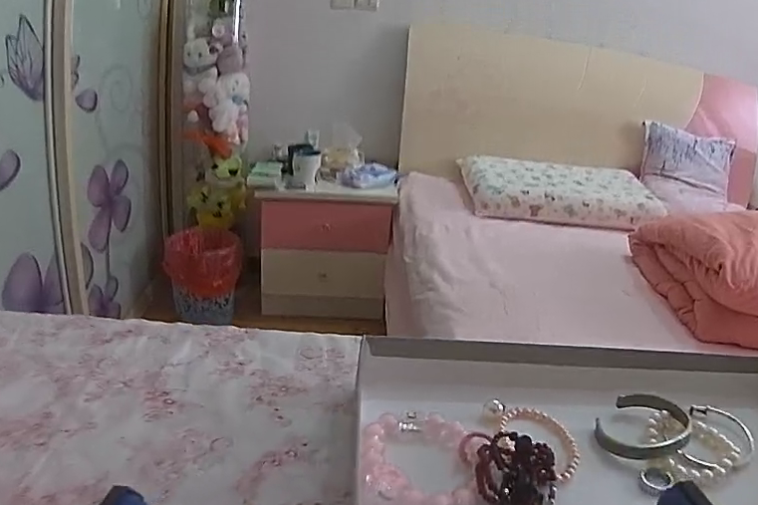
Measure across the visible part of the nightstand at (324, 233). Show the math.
Actual size ≈ 46.9 cm
Edges: (321, 317), (326, 183)
Apparent size = √((326 - 321)² + (317 - 183)²) = 134 px
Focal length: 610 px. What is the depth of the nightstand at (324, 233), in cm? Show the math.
Depth = focal length · actual size / apparent size = 610 · 46.9 / 134 = 213.5 cm
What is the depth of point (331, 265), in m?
2.064
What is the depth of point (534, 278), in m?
1.466
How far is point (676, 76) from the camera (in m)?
2.122
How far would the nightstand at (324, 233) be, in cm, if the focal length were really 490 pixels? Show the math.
Depth = focal length · actual size / apparent size = 490 · 46.9 / 134 = 171.5 cm
